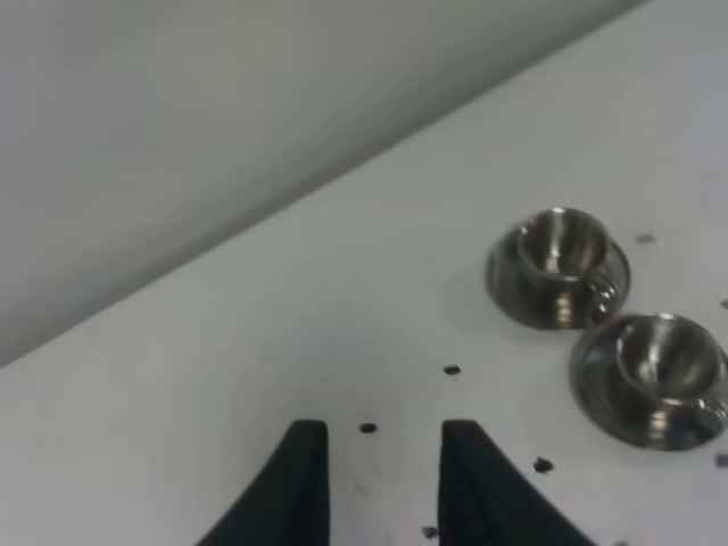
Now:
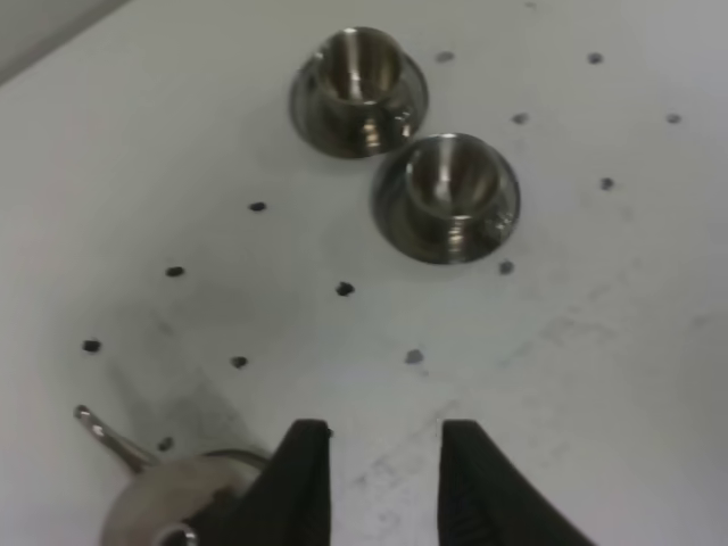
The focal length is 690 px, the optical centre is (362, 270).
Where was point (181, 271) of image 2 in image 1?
[375, 428]
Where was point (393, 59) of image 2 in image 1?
[598, 241]
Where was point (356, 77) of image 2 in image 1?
[556, 254]
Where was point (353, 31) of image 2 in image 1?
[561, 211]
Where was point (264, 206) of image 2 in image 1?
[458, 369]
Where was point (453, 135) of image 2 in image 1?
[670, 317]
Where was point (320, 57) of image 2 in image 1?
[524, 232]
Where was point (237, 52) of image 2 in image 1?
[437, 224]
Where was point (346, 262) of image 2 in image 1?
[543, 435]
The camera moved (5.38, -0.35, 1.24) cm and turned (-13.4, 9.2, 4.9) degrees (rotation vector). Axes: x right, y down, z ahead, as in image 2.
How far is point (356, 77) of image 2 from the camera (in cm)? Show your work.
Match in image 1: (556, 254)
Lens distortion: small
Corrected for the turn = (556, 254) rotated by (13.4, -9.2, -4.9) degrees = (436, 79)
Disparity in x = 436 - 356 = 80 px
Pixels from centre = 436 - 362 = 74 px
Depth = (focal length · move right - pixels from centre · move ahead) / disparity = (690 · 5.38 - 74 · 1.24) / 80 = (3712.2 - 91.76) / 80 = 3620.44 / 80 = 45.3 cm
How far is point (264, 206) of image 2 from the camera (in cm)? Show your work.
Match in image 1: (458, 369)
Lens distortion: small
Corrected for the turn = (458, 369) rotated by (13.4, -9.2, -4.9) degrees = (347, 203)
Disparity in x = 347 - 264 = 83 px
Pixels from centre = 347 - 362 = -15 px
Depth = (focal length · move right - pixels from centre · move ahead) / disparity = (690 · 5.38 - (-15) · 1.24) / 83 = (3712.2 - (-18.6)) / 83 = 3730.8 / 83 = 44.9 cm
